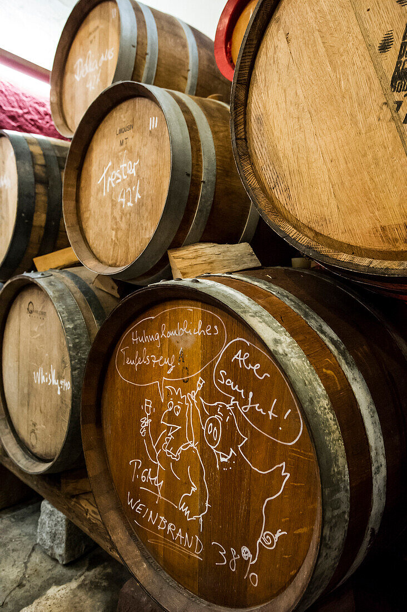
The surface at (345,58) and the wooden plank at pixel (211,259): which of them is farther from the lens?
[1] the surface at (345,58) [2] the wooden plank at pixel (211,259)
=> [2] the wooden plank at pixel (211,259)
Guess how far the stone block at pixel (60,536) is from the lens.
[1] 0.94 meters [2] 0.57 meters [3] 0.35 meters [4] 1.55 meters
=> [4] 1.55 meters
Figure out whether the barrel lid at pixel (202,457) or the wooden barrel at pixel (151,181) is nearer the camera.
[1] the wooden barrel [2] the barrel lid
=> [2] the barrel lid
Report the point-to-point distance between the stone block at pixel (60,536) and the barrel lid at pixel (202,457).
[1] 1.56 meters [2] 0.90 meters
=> [2] 0.90 meters
